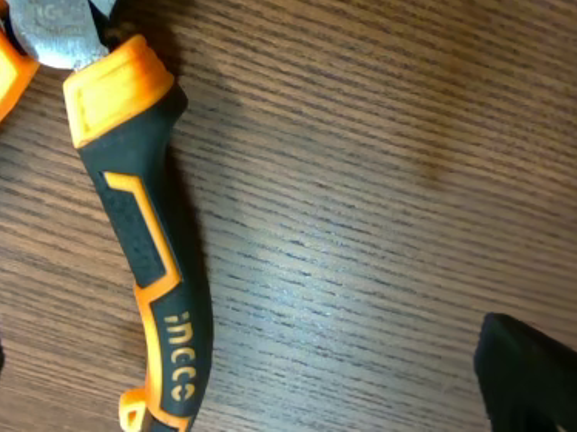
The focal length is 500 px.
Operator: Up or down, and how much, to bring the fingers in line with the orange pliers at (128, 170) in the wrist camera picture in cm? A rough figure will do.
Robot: 3 up
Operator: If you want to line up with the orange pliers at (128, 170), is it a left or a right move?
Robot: left
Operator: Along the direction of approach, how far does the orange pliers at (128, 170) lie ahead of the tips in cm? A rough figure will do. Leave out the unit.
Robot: 1
